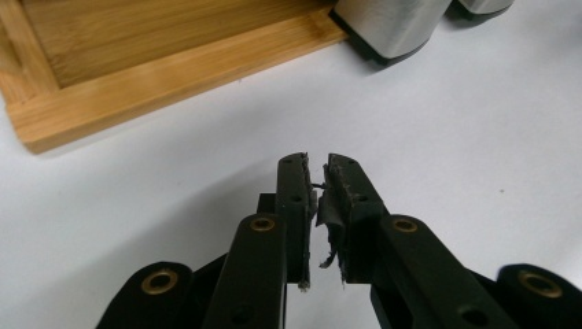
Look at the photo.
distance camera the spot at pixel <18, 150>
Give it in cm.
12.5 centimeters
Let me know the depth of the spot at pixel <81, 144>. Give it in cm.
13.2 centimeters
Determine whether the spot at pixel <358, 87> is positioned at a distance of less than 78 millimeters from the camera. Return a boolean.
false
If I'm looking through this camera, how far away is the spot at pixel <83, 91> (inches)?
5.2 inches
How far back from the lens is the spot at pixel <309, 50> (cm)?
17.4 centimeters
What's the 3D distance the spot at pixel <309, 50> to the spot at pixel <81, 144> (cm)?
12.7 centimeters
